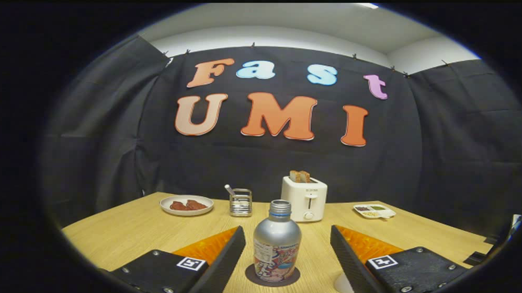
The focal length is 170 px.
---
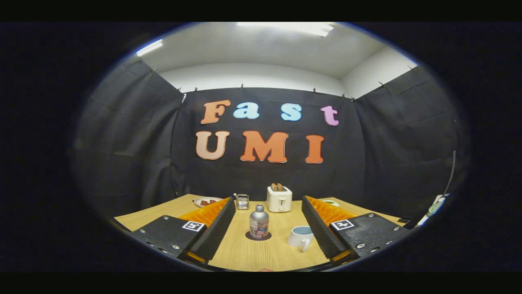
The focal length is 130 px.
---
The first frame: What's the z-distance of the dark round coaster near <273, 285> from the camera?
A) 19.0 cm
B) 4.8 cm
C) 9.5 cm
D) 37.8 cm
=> A
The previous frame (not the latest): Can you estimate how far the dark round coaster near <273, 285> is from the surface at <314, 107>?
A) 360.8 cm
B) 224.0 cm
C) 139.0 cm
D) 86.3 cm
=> D
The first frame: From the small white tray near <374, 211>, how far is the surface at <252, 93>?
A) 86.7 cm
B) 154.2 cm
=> A
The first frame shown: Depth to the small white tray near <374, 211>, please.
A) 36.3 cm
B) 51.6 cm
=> B
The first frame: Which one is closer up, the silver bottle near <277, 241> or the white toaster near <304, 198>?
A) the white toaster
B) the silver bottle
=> B
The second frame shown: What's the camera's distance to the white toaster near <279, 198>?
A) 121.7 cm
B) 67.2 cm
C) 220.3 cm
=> B
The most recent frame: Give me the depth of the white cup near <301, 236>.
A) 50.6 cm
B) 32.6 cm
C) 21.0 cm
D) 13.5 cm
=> B
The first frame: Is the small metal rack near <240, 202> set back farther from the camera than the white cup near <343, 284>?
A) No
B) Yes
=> B
